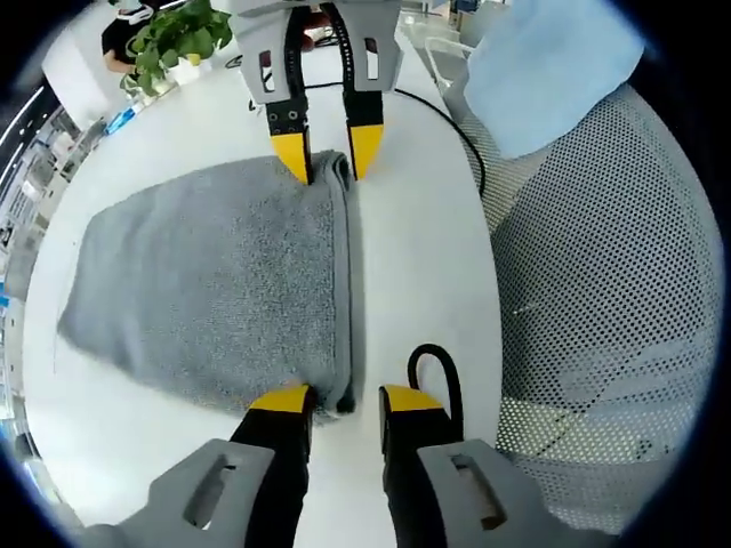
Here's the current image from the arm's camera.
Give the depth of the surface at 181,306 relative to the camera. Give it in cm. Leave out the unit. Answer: 13.8
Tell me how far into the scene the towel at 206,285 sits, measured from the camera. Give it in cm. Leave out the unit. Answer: 14.3
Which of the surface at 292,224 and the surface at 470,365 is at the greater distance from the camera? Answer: surface at 292,224
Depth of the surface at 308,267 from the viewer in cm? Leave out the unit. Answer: 14.5
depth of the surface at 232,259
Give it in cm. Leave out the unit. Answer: 14.9
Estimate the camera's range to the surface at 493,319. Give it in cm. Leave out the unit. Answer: 13.3
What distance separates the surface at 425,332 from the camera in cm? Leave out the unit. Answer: 13.2
